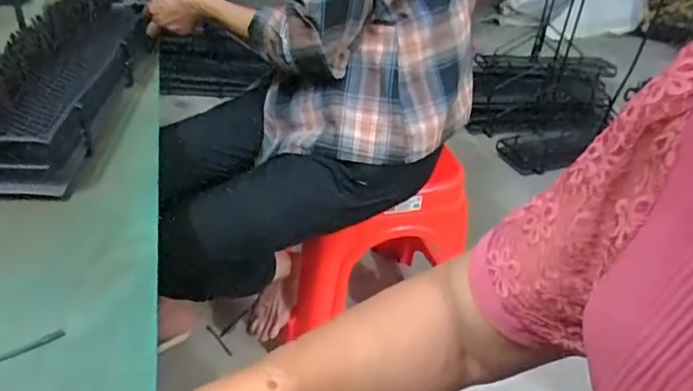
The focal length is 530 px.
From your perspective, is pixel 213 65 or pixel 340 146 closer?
pixel 340 146

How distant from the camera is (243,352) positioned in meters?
1.272

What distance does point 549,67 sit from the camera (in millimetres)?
2522

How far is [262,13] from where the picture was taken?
73.5 centimetres

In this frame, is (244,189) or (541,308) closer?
(541,308)

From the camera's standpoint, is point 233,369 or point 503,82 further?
point 503,82

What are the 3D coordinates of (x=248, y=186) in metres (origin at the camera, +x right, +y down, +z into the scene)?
(-0.154, -0.015, 0.830)

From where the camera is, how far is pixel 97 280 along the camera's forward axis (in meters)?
0.550

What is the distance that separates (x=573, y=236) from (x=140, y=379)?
0.373 m

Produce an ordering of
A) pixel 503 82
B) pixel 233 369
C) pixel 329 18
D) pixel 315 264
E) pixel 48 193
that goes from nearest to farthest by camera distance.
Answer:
pixel 48 193 → pixel 329 18 → pixel 315 264 → pixel 233 369 → pixel 503 82

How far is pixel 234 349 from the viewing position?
1.270m

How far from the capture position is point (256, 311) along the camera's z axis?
1129 mm

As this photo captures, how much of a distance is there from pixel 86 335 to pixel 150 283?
7.3 cm

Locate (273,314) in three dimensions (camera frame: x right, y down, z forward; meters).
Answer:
(-0.153, 0.246, 1.118)

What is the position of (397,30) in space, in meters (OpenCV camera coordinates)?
(0.070, -0.229, 0.730)

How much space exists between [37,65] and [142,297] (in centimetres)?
41.8

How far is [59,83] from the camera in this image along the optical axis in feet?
2.410

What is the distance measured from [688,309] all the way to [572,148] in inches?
78.94

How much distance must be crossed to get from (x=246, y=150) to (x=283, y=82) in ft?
0.477

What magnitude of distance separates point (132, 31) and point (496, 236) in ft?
2.537

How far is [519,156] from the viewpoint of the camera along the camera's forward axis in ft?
6.653

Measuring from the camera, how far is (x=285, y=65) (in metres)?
0.772

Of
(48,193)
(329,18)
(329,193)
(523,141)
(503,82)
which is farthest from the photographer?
(503,82)
